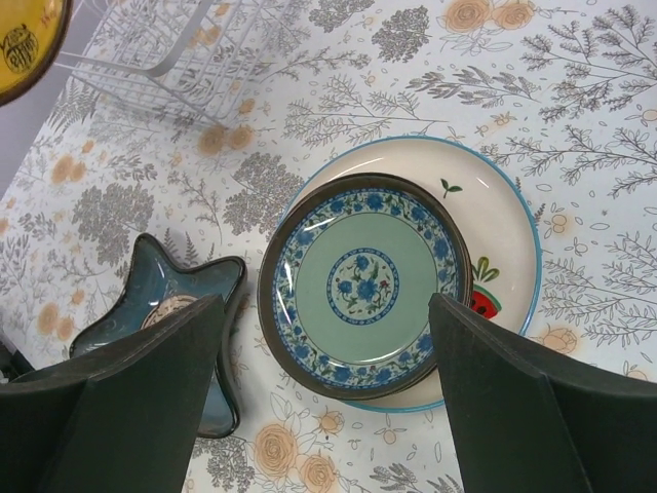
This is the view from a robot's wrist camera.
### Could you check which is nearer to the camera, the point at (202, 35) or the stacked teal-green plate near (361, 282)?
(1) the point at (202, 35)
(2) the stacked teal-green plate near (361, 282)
(2) the stacked teal-green plate near (361, 282)

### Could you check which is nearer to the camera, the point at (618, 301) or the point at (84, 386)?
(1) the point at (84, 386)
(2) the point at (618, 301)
(1) the point at (84, 386)

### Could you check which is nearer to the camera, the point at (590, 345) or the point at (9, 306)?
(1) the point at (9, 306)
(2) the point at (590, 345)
(2) the point at (590, 345)

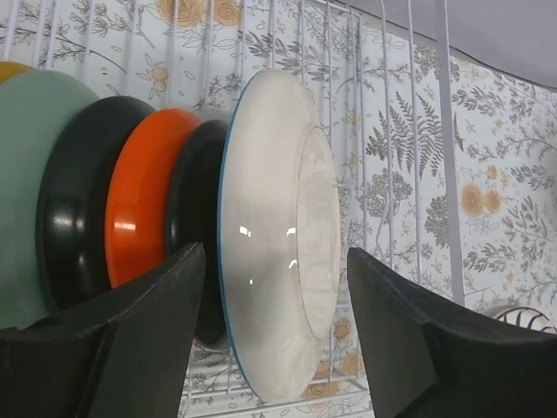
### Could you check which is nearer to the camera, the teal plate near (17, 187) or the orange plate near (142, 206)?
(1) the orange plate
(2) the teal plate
(2) the teal plate

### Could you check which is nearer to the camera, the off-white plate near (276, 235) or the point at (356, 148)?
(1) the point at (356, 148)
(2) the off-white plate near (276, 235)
(2) the off-white plate near (276, 235)

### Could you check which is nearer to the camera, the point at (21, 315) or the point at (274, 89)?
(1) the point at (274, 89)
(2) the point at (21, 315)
(2) the point at (21, 315)

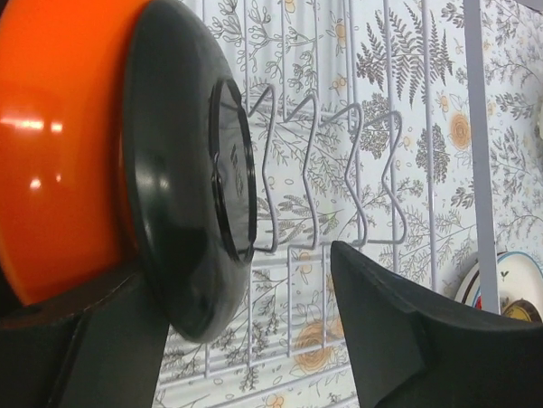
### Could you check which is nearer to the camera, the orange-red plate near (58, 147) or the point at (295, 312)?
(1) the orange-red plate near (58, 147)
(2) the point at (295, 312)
(1) the orange-red plate near (58, 147)

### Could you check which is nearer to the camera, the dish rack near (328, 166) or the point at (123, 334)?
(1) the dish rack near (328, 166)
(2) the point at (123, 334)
(2) the point at (123, 334)

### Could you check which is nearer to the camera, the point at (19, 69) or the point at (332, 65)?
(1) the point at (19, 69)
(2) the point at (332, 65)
(1) the point at (19, 69)

